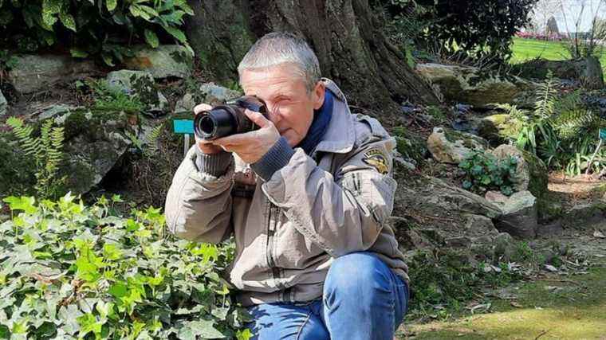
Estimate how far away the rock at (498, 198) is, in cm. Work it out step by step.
Edges: (484, 194), (508, 200)
Actual span ≈ 21.6 cm
Span in the image = √((508 - 484)² + (200 - 194)²) = 25 px
Focal length ≈ 740 px
Depth = focal length × actual span / span in the image = 740 × 21.6 / 25 = 639.4 cm
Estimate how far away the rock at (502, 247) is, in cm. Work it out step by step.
Edges: (505, 232), (505, 260)
Actual span ≈ 20.2 cm
Span in the image = 260 - 232 = 28 px
Depth = focal length × actual span / span in the image = 740 × 20.2 / 28 = 533.9 cm
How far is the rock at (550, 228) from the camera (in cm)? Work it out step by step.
Edges: (537, 234), (563, 227)
Actual span ≈ 23.9 cm
Span in the image = √((563 - 537)² + (234 - 227)²) = 27 px
Depth = focal length × actual span / span in the image = 740 × 23.9 / 27 = 655.0 cm
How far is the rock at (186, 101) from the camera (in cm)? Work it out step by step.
Edges: (174, 111), (192, 94)
Actual span ≈ 17.8 cm
Span in the image = √((192 - 174)² + (111 - 94)²) = 25 px
Depth = focal length × actual span / span in the image = 740 × 17.8 / 25 = 526.9 cm
